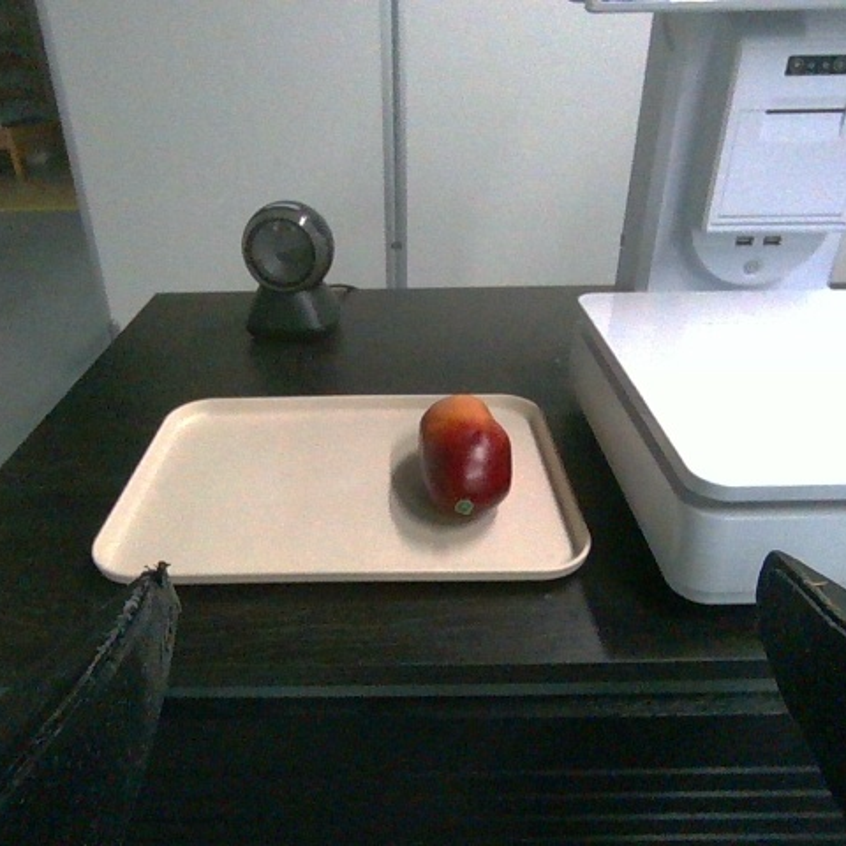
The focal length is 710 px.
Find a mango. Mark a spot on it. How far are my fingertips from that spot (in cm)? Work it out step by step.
Where the fingertips would meet: at (461, 596), depth ≈ 10.0 cm
Mango: at (467, 453), depth ≈ 44.1 cm
Forward = object depth - fingertip depth = 44.1 - 10.0 = 34.1 cm
Right of the fingertips ≈ 3.4 cm
Down from the fingertips ≈ -1.2 cm
Total distance = √(forward² + right² + down²) = √(34.1² + 3.4² + (-1.2)²) = 34.3 cm
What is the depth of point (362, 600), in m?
0.408
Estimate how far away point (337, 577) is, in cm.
41.6
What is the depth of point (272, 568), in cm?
42.7
